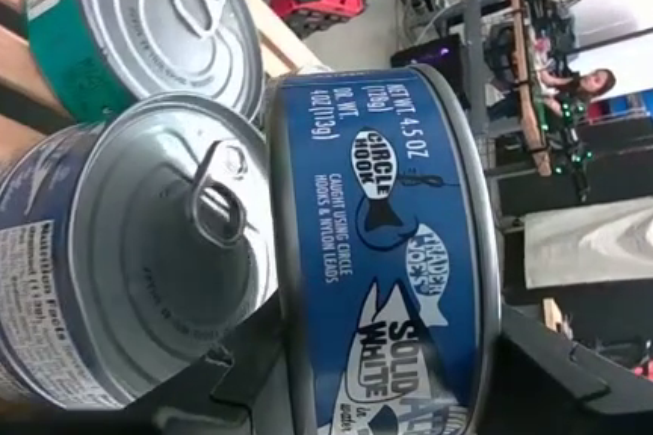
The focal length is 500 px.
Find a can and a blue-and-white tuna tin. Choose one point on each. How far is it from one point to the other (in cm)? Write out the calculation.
Can: at (141, 24), depth ≈ 16.2 cm
Blue-and-white tuna tin: at (380, 197), depth ≈ 7.9 cm
Difference in the image plane ≈ 9.5 cm
Depth difference = 16.2 − 7.9 = 8.3 cm
Straight-line distance = √(difference in the image plane² + depth difference²) = √(9.5² + 8.3²) = 12.6 cm
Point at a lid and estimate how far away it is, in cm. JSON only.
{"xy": [174, 32], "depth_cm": 17.5}
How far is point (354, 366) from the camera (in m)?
0.079
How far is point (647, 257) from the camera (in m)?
3.892
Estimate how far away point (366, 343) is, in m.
0.078
